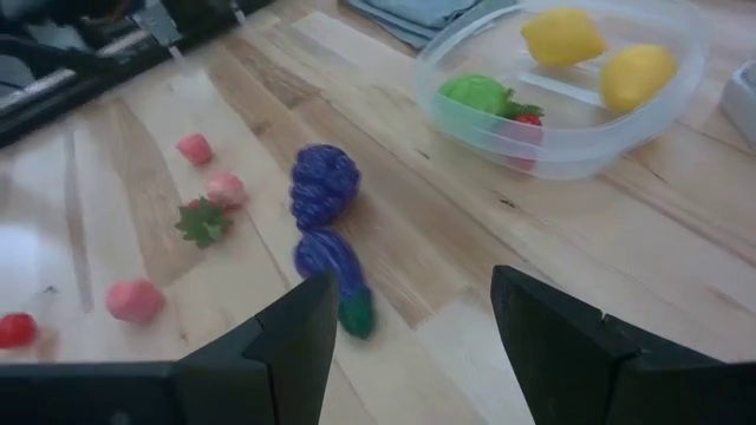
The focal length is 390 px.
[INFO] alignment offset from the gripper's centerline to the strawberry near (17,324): Left by 10.8 in; down by 4.6 in.
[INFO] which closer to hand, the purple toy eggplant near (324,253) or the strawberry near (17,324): The purple toy eggplant.
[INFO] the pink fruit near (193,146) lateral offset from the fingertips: Left by 7.3 in.
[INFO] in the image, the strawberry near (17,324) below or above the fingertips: Below.
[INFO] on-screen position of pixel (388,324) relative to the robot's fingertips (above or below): Below.
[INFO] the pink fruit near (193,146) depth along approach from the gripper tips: 10.3 in.
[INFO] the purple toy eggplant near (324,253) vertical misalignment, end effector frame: Down by 1.9 in.
